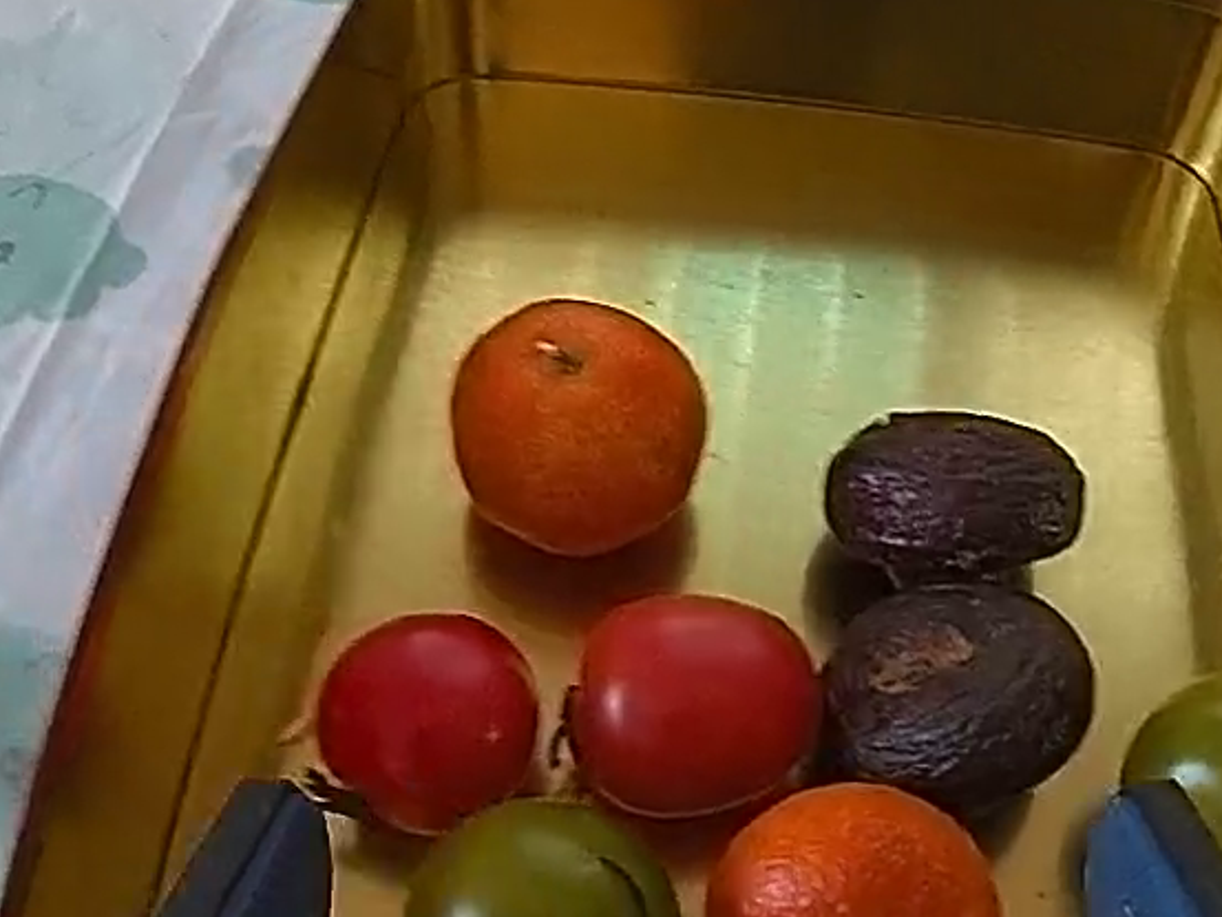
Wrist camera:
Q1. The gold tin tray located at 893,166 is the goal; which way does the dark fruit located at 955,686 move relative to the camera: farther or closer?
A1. farther

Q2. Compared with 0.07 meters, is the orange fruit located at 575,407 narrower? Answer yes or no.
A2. Yes

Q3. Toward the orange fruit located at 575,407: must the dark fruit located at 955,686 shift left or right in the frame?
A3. left

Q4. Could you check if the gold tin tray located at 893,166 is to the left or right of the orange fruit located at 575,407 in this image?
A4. right

